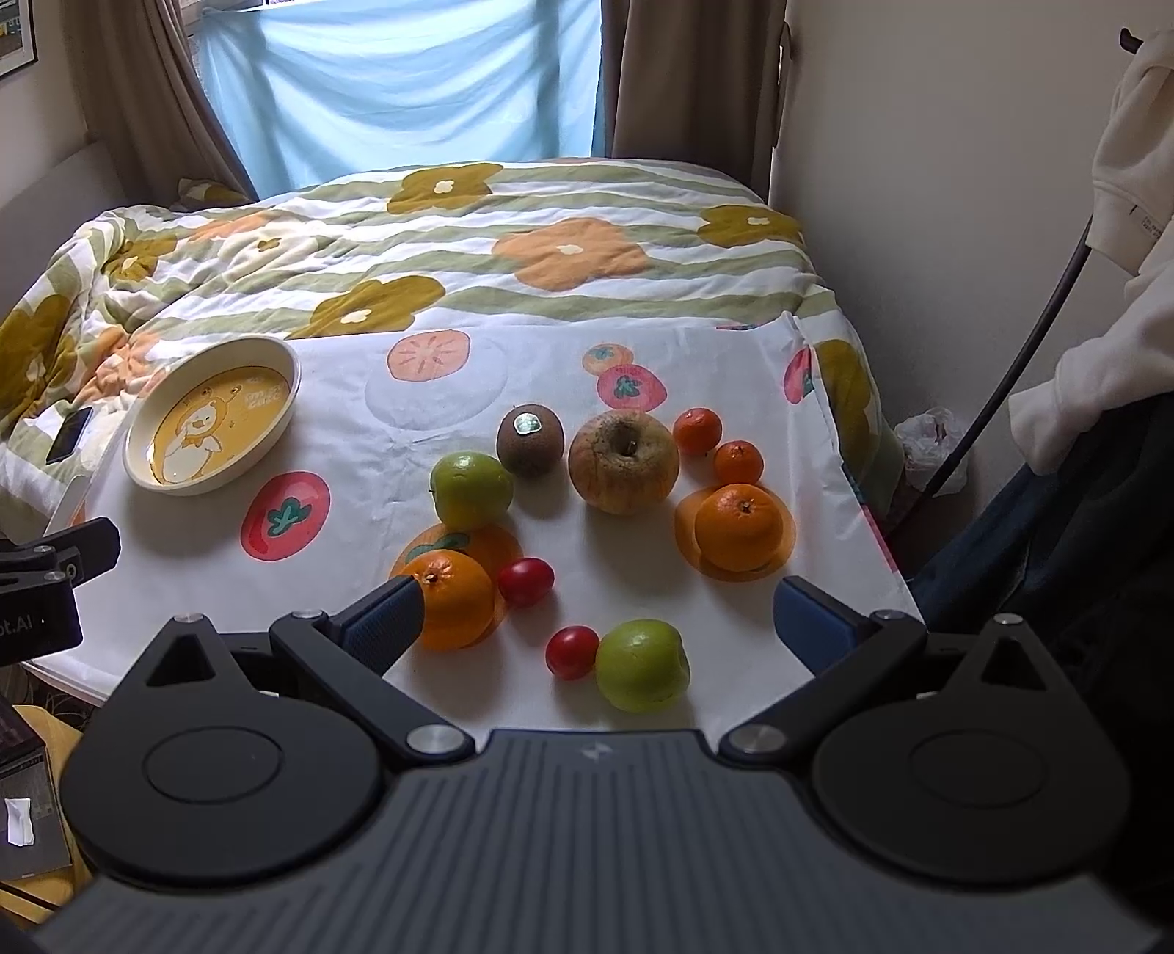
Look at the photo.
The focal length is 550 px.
Would the kiwi at pixel (532, 439) lead if the green apple at pixel (642, 667) and the kiwi at pixel (532, 439) got reeled in toward the camera together? -> No.
If the photo is cropped starting at the lower edge, would the green apple at pixel (642, 667) be removed before the brownish apple at pixel (621, 461)? -> Yes.
